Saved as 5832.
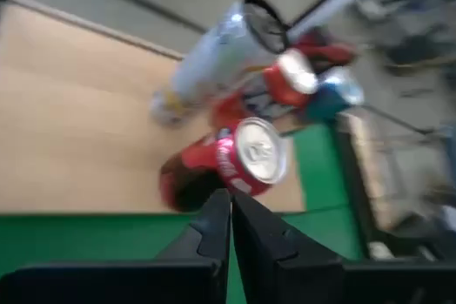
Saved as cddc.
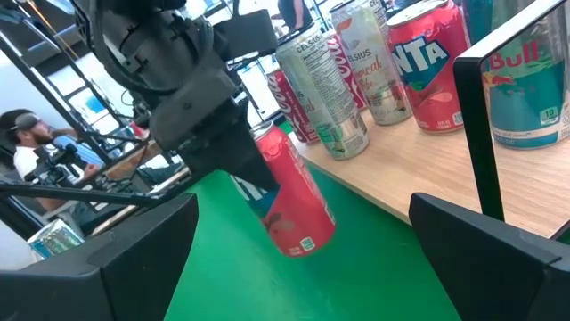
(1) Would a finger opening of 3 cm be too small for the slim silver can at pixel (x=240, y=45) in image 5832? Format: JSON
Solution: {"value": true}
